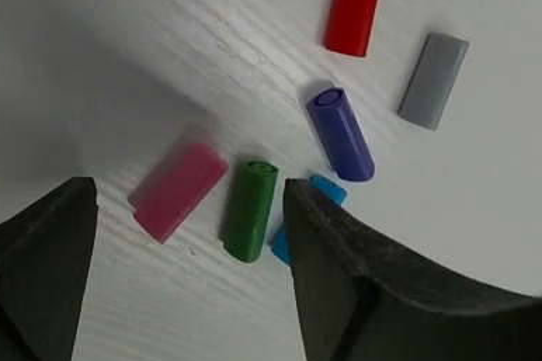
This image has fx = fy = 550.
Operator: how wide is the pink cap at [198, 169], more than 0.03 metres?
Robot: no
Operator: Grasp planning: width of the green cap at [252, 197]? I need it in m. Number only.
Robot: 0.013
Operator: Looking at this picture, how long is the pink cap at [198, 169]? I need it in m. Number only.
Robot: 0.030
